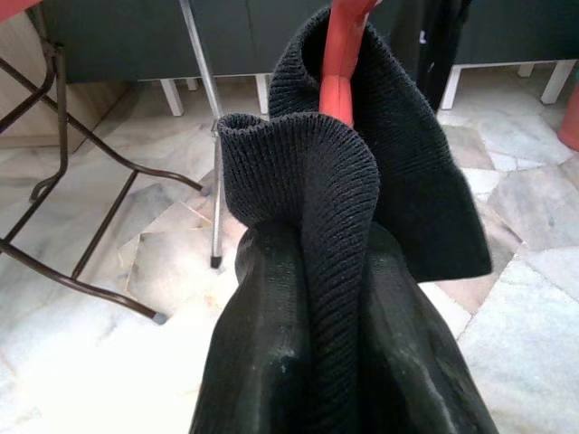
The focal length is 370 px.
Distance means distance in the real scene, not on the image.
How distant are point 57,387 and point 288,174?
982 millimetres

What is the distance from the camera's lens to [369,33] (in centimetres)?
8.6

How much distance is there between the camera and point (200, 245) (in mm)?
1061

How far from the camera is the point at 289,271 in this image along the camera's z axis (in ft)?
0.22

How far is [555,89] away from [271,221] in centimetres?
166.6

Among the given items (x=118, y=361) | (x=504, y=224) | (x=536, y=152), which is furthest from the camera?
(x=536, y=152)

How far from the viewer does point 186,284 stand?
0.97m

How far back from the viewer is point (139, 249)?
1.07 metres

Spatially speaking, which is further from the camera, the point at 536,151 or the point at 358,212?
the point at 536,151

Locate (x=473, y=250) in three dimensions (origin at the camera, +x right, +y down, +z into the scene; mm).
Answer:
(55, 10, 111)

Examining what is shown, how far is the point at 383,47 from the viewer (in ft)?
0.29

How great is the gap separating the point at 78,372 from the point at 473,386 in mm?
989

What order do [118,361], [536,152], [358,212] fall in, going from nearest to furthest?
1. [358,212]
2. [118,361]
3. [536,152]

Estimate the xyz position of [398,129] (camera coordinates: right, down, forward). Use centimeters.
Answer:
(2.8, -2.4, 9.8)

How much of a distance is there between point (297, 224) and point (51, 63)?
1.01 m

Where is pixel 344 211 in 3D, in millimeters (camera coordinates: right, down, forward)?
(9, -1, 67)

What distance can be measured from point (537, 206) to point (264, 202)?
1.20m

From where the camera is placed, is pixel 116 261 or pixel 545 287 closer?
pixel 545 287

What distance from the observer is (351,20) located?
7.6cm

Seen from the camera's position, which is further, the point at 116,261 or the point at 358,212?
the point at 116,261

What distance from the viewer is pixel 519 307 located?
0.84 metres

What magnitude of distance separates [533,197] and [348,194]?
122.4 cm

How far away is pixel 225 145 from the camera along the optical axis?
8.3 centimetres
